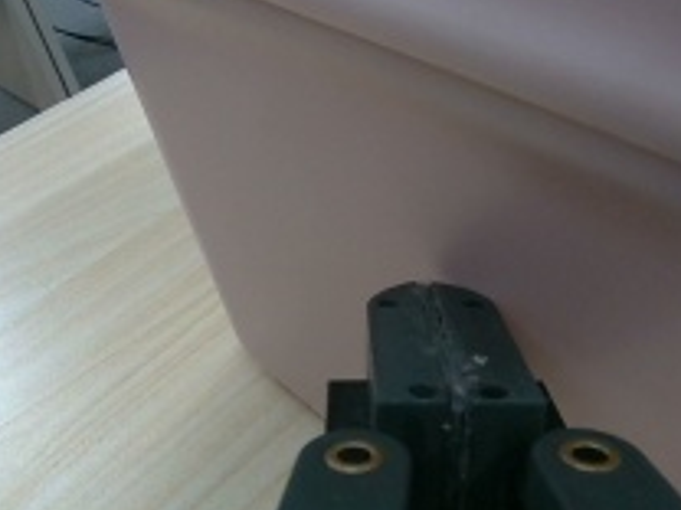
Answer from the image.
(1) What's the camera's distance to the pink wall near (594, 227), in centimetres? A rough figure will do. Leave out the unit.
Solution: 8
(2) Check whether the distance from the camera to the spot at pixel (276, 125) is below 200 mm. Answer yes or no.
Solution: Yes
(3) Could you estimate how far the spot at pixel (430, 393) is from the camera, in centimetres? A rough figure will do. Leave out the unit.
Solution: 8
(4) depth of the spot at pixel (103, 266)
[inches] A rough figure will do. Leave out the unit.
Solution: 10
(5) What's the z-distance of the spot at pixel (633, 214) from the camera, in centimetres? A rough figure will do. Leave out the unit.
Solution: 7
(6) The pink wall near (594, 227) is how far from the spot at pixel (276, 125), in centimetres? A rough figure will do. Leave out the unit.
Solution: 6
